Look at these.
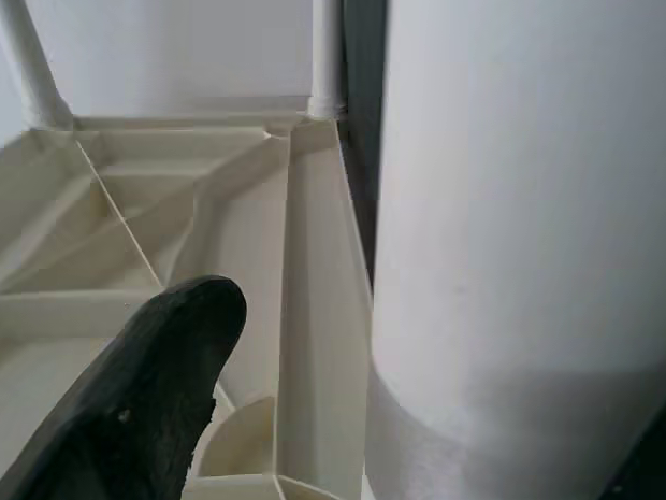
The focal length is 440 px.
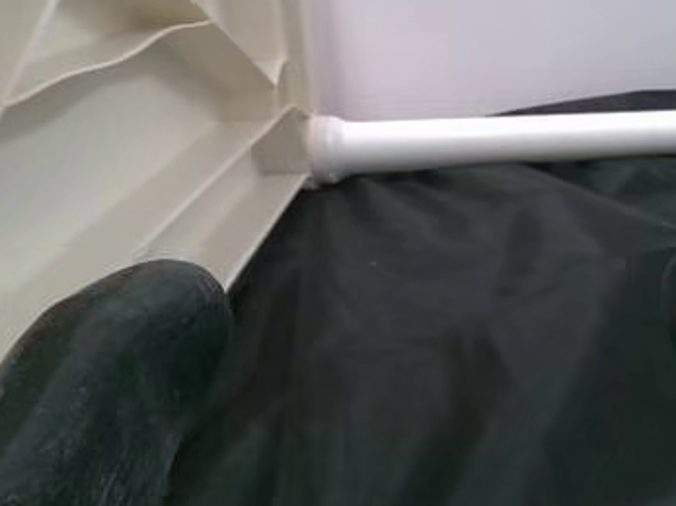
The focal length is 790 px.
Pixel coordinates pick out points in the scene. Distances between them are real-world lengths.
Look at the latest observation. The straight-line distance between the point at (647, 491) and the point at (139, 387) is 203 millimeters.
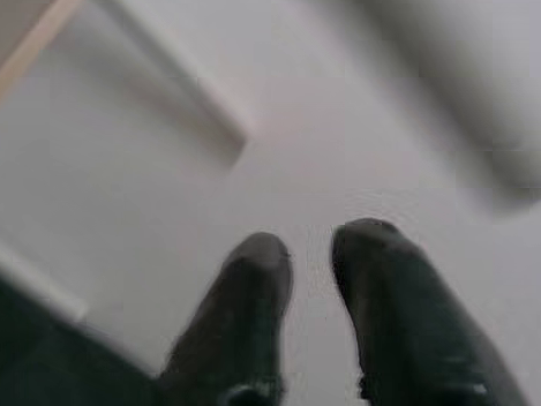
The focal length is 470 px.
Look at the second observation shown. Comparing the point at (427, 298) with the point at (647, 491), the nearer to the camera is the point at (647, 491).
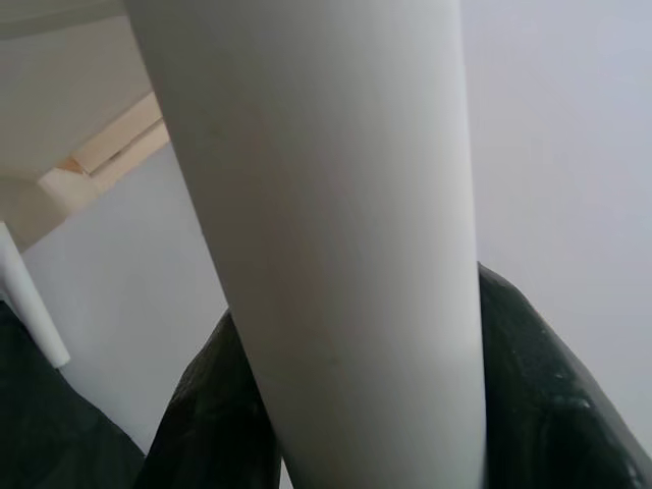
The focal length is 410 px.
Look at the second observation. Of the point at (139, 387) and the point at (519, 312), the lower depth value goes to the point at (139, 387).
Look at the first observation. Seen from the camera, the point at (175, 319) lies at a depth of 72 millimeters.
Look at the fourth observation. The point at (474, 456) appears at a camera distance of 62 millimeters.
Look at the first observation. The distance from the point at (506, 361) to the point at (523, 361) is 2 millimeters.
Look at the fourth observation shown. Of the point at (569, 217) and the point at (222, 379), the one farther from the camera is the point at (569, 217).
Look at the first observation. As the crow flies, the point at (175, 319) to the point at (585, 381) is 65 millimeters.
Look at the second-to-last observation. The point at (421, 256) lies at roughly 79 millimeters from the camera.
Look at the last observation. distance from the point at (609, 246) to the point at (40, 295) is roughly 663 millimeters
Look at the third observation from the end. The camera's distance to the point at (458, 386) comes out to 304 millimeters.
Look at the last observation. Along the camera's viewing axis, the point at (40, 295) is 528 millimeters out.
